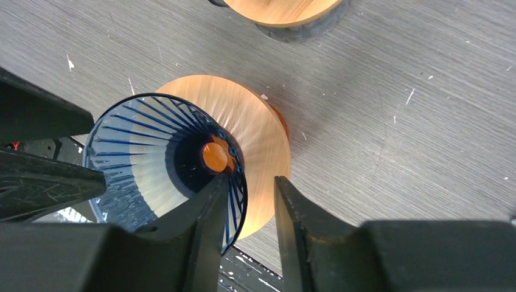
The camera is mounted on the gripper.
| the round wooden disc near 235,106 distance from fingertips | 50 mm. |
